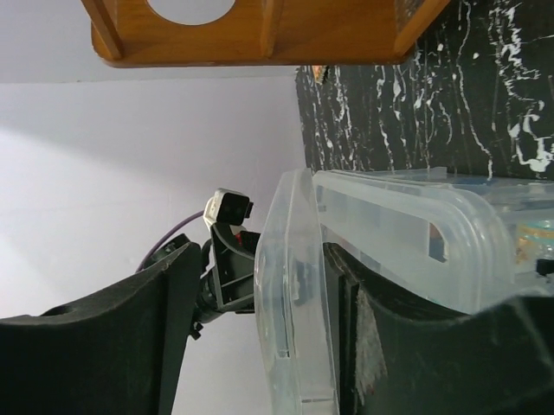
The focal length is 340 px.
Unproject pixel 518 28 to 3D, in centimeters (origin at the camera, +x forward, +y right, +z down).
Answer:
(23.0, 16.4, -12.4)

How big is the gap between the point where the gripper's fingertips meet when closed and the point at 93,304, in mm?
79

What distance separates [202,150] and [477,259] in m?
0.744

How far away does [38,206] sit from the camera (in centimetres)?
72.9

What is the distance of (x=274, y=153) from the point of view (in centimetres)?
82.9

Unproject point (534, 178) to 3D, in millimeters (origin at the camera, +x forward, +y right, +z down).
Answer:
(227, 173, -22)

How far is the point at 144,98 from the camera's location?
2.615 feet

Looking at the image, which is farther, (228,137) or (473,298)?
(228,137)

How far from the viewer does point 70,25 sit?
674 mm

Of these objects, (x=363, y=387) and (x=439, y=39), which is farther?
(x=439, y=39)

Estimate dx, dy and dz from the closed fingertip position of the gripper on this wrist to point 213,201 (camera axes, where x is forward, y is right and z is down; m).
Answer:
(0.289, -0.074, -0.029)

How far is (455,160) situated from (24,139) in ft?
2.786

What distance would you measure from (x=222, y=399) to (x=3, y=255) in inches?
21.86

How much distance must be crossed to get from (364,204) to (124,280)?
0.459 feet

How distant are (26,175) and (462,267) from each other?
0.872 m

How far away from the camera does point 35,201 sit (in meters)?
0.730

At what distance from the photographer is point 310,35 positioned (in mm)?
325

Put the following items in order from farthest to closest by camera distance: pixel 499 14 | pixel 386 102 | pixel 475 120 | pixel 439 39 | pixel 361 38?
pixel 386 102 > pixel 361 38 > pixel 439 39 > pixel 475 120 > pixel 499 14

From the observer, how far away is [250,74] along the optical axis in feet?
2.729

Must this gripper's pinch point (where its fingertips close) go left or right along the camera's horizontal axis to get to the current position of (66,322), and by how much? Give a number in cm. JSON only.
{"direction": "left", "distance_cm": 2.7}

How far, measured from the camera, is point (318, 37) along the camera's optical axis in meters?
0.327

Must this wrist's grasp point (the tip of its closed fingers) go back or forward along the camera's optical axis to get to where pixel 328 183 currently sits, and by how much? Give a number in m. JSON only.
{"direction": "forward", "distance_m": 0.100}

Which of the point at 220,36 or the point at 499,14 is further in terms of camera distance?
the point at 220,36

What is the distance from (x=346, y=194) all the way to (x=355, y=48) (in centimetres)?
19.1

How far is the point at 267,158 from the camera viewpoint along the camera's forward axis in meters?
0.824

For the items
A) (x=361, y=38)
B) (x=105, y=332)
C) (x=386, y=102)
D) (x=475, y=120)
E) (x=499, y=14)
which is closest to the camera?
(x=105, y=332)

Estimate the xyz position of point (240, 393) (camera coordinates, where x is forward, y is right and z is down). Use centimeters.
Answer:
(73.8, -8.2, 40.0)
